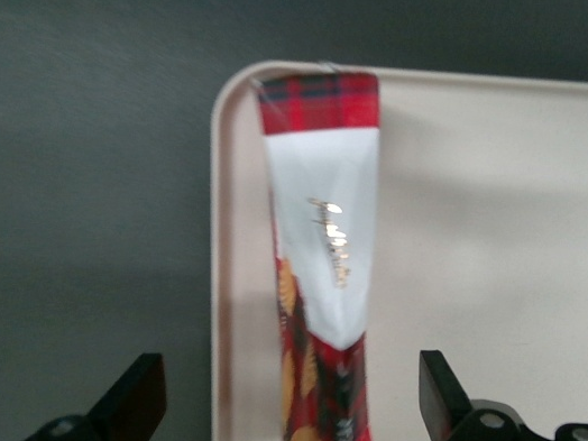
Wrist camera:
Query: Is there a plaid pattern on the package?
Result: Yes, the package has a red and dark plaid pattern.
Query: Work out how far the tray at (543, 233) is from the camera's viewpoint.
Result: ~26.1cm
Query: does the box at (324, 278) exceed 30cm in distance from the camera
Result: no
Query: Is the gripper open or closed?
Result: It is open.
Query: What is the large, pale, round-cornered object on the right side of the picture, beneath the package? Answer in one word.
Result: Tray
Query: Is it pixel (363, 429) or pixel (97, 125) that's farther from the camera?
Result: pixel (97, 125)
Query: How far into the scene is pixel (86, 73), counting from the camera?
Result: ~24.0cm
